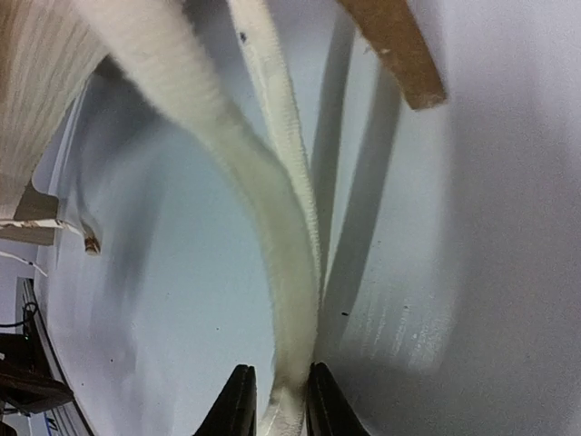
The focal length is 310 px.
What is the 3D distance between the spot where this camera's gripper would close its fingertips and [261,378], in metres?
0.020

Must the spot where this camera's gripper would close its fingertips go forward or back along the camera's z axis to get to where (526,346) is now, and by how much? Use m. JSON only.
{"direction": "back", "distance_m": 0.034}

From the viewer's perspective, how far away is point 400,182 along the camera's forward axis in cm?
9.1

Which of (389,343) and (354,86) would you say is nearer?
(389,343)

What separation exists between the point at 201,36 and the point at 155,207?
12.5 centimetres

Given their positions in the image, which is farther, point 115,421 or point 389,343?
point 115,421

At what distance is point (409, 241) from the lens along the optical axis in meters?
0.086

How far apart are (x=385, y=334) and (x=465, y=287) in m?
0.027

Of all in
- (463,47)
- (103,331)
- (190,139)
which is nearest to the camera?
(463,47)

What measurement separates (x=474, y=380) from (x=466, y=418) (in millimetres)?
12

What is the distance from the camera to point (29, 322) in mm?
384

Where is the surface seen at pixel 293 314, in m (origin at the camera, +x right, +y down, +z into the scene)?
(0.003, 0.031, 0.096)

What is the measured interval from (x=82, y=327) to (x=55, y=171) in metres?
0.358

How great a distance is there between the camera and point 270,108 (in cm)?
8.3

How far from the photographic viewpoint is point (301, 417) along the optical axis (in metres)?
0.089

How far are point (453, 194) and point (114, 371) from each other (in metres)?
0.236

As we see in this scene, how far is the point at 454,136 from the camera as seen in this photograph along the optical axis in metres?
0.082

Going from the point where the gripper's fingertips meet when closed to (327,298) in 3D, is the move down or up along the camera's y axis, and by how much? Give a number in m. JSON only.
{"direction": "up", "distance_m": 0.026}

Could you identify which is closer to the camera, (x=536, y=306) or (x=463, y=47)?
(x=536, y=306)

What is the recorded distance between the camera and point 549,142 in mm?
64

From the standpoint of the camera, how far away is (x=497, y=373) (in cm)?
6.3

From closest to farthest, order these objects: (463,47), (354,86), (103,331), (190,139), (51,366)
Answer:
(463,47) < (354,86) < (190,139) < (103,331) < (51,366)

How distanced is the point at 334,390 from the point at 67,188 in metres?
0.431

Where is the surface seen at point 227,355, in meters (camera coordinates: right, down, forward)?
(-0.024, 0.058, 0.122)

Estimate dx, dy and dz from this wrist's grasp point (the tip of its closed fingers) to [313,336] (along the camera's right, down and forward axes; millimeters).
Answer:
(10, -14, 3)

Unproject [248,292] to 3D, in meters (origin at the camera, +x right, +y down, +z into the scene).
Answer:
(-0.014, 0.029, 0.120)

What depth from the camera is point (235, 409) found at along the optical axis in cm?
6.8
